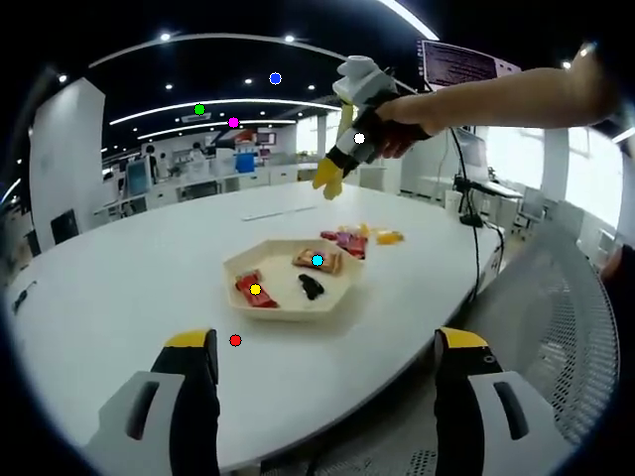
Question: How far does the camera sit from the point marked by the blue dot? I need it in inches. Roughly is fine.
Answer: 130

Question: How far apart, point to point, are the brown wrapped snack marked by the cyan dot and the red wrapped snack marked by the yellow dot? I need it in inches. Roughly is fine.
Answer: 5

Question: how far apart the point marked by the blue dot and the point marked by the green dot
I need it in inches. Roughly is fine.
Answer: 97

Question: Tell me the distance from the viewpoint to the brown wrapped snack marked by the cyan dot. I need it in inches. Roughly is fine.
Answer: 14

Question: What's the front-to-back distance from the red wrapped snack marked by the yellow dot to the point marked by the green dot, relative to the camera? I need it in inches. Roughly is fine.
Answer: 147

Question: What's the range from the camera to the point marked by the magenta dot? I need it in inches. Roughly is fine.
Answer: 191

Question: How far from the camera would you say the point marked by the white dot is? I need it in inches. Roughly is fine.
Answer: 9

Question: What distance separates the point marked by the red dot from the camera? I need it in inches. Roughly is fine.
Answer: 8

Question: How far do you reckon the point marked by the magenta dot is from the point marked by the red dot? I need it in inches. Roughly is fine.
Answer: 250

